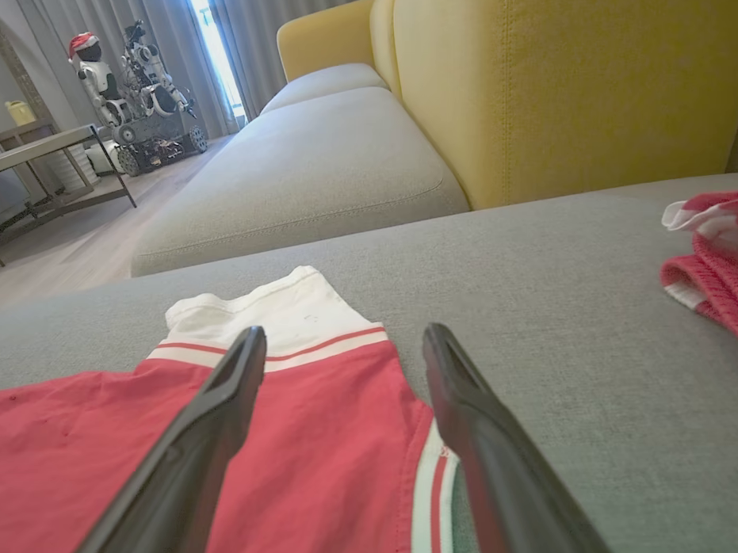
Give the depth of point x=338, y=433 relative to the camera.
Approximately 180mm.
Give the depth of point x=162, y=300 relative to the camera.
Approximately 350mm.
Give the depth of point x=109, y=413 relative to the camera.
Approximately 223mm.
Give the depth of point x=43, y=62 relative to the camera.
Approximately 3044mm.
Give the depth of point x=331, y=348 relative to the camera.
Approximately 230mm.
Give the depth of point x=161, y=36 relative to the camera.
Approximately 3179mm.
